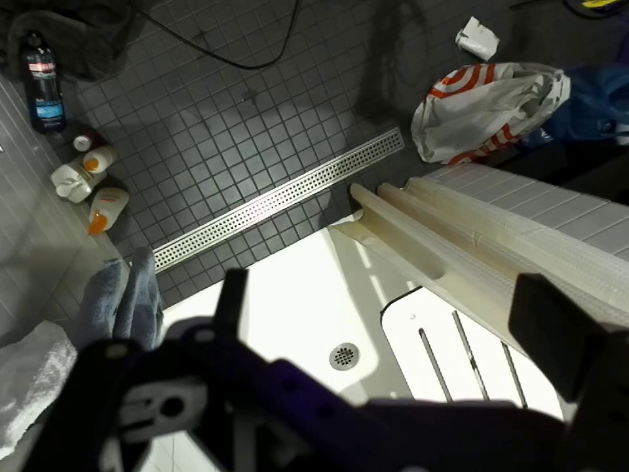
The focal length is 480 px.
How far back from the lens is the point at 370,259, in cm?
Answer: 149.1 cm, roughly.
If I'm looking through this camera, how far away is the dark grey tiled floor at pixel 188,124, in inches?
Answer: Somewhere near 51.0 in.
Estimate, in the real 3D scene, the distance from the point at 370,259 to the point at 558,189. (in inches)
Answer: 22.1 in or so.
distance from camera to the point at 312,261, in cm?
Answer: 148.1 cm, roughly.
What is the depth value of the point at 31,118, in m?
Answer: Roughly 1.085 m.
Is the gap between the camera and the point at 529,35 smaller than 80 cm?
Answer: Nope
